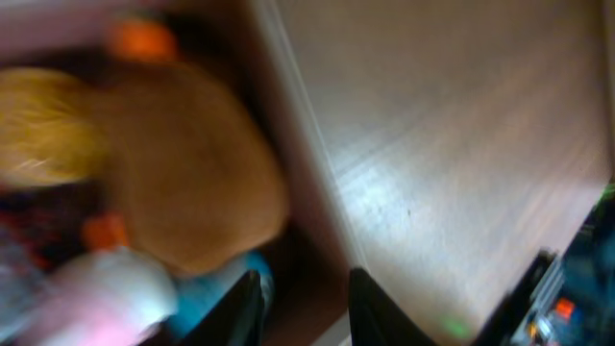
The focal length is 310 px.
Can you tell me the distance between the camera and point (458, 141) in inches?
14.20

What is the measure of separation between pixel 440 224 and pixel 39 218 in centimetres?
35.0

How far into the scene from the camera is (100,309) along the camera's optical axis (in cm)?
14.5

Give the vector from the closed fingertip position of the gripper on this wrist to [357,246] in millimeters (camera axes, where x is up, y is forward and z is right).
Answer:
(-34, 195, 47)

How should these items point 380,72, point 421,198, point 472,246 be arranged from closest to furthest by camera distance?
1. point 380,72
2. point 421,198
3. point 472,246

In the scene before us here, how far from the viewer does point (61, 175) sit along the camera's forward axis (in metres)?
0.136

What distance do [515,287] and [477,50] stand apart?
35.4 cm

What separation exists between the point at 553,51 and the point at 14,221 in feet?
2.093

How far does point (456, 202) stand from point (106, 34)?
0.366 metres

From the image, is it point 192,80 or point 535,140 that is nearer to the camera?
point 192,80

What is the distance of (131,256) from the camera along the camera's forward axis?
0.491 feet

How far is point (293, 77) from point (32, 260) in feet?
0.626

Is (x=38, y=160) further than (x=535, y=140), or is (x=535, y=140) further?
(x=535, y=140)

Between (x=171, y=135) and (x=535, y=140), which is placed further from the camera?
(x=535, y=140)

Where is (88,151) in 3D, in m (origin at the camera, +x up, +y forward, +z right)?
(0.010, 0.141, -0.100)

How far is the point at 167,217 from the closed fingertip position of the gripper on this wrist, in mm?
83

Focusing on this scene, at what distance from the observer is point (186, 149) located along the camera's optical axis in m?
0.142

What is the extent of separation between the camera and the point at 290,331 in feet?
0.703

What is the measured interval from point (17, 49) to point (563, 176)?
688mm

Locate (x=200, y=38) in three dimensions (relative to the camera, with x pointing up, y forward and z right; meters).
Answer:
(0.081, 0.187, -0.065)

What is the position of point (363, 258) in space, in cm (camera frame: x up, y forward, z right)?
(-8.0, 29.6, 5.3)

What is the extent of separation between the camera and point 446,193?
0.356 m

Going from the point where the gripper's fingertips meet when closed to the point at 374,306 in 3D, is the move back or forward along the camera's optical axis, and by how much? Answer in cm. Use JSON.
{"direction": "back", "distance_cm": 2.7}

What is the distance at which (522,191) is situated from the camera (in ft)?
1.484

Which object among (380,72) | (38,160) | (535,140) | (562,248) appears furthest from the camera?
(562,248)

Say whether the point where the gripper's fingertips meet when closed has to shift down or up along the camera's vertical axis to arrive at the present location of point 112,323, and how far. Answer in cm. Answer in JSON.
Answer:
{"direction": "down", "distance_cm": 3.7}

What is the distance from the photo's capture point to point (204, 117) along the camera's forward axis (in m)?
0.142
